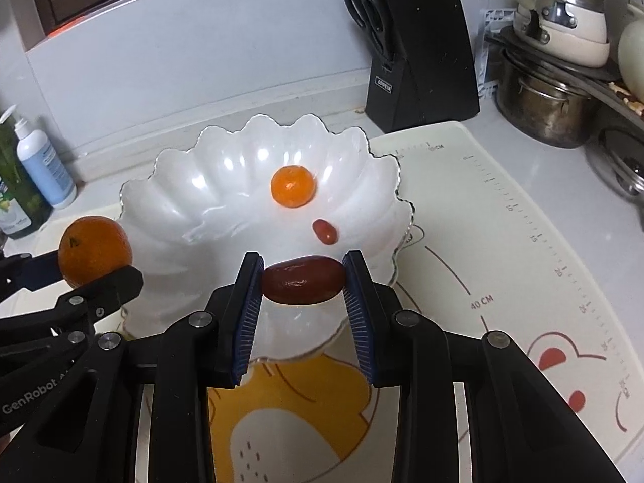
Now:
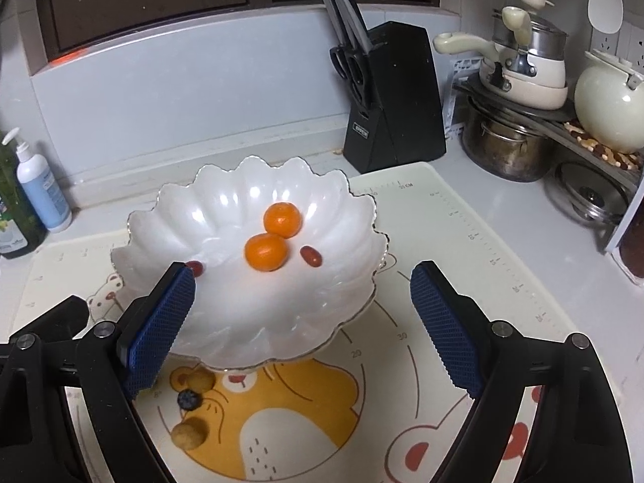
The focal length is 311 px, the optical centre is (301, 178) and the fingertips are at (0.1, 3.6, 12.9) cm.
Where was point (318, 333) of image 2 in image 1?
[331, 322]
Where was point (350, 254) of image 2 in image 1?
[369, 225]
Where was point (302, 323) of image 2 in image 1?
[313, 310]
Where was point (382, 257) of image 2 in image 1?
[406, 230]
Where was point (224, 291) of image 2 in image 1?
[225, 268]
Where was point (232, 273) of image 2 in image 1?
[237, 247]
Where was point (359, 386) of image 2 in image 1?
[373, 387]
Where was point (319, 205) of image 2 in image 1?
[335, 167]
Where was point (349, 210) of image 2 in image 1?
[369, 173]
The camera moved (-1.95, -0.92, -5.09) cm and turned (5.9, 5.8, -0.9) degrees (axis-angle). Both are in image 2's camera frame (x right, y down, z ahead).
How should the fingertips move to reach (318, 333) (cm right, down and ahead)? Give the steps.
In image 1: (331, 322)
Lens distortion: too large to triangulate
Depth: about 25.0 cm
Right of the camera: about 1.5 cm
Down from the camera: about 13.6 cm
Offset = (right, down, depth) - fingertips = (1.5, 13.6, 25.0) - (0.1, 3.6, 12.9) = (1.4, 10.0, 12.1) cm
Would the fingertips close on that exact spot? no
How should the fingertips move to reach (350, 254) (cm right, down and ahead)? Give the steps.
In image 1: (369, 225)
Lens distortion: small
With the camera's turn undone = (369, 225) rotated by (-5.9, -5.8, 0.9) degrees = (337, 258)
Shift in x = 337 - 350 = -13 px
Pixels from centre = 337 - 301 = 36 px
Depth = (focal length * move right - pixels from centre * move ahead) / shift = (311 * (-1.95) - 36 * (-5.09)) / (-13) = (-606.45 - (-183.24)) / (-13) = -423.21 / (-13) = 32.6 cm
Right of the camera: about 5.2 cm
Down from the camera: about 8.1 cm
Offset = (right, down, depth) - fingertips = (5.2, 8.1, 32.6) - (0.1, 3.6, 12.9) = (5.1, 4.5, 19.7) cm
Would the fingertips close on that exact spot? no
